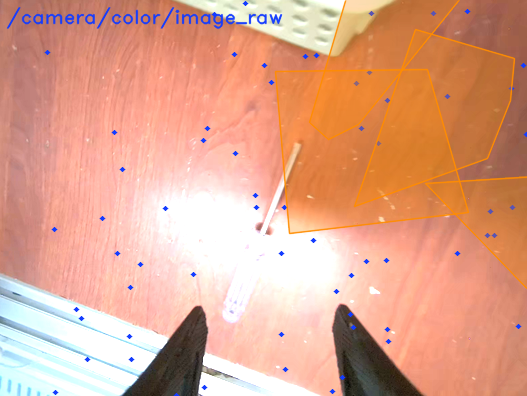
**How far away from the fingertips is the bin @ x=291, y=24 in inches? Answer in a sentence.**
The gap between the jaw tips and the bin @ x=291, y=24 is about 5.7 inches.

